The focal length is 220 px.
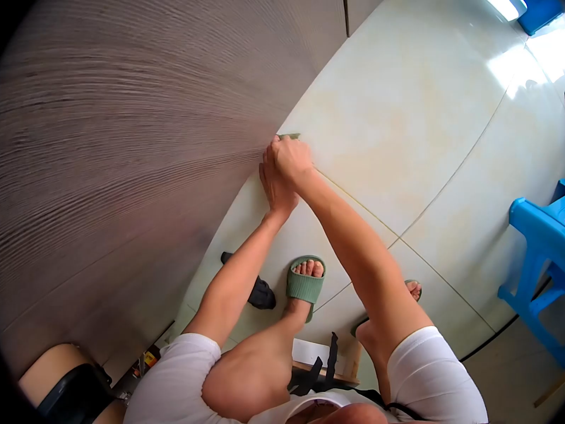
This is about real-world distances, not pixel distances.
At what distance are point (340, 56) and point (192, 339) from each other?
59.6 cm

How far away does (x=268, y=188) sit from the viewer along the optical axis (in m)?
0.482

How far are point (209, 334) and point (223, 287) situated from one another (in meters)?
0.088

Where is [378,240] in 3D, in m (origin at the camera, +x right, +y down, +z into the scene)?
(0.131, 0.039, 0.275)

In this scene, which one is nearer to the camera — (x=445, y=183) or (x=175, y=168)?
(x=175, y=168)

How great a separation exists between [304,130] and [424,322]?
0.440 m

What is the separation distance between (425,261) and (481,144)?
0.348 m

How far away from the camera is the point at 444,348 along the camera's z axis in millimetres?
152

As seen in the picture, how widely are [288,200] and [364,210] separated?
0.612ft

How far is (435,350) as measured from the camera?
152 mm

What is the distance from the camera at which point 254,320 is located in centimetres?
65.9

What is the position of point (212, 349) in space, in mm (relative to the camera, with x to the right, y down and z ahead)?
(-93, 177, 228)

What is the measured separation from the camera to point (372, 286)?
0.251 m

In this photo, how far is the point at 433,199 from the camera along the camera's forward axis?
430mm

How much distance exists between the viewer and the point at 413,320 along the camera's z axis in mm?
187

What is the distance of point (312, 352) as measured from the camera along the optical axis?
0.571 meters

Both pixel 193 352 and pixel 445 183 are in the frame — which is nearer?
pixel 193 352

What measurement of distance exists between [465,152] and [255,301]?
0.728 m

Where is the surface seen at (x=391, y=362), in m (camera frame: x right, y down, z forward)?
(0.116, 0.169, 0.175)

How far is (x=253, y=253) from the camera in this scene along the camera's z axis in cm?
38.4
